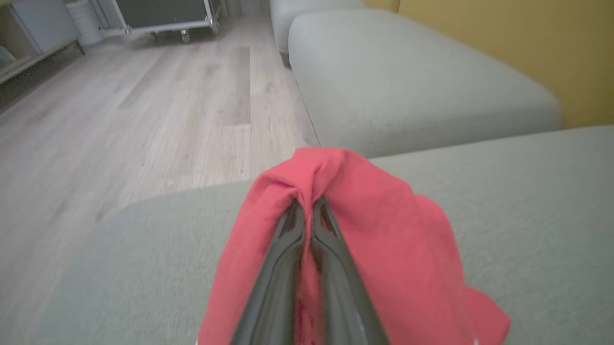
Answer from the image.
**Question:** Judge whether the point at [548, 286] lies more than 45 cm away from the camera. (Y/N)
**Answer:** N

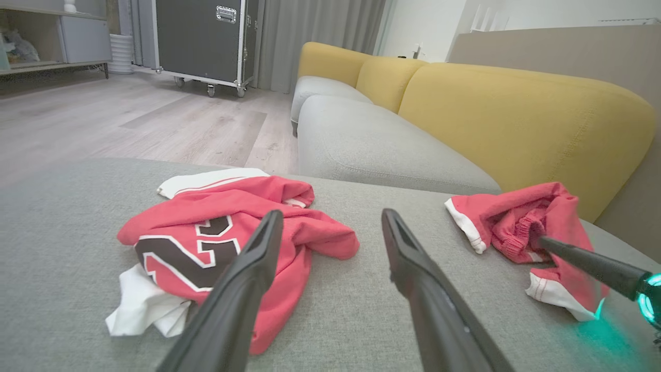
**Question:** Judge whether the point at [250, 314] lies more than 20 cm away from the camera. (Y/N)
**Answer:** N

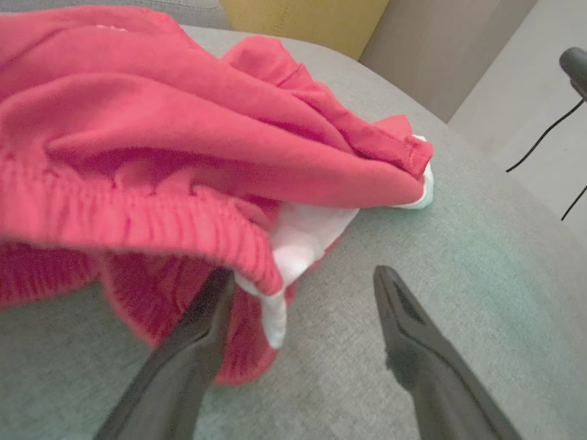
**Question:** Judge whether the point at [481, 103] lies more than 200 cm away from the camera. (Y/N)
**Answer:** N

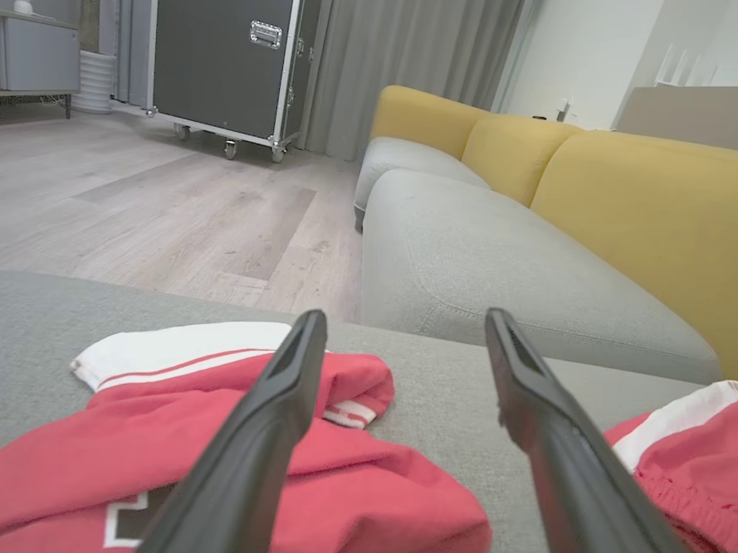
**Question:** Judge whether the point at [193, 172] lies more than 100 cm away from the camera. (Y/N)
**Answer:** Y

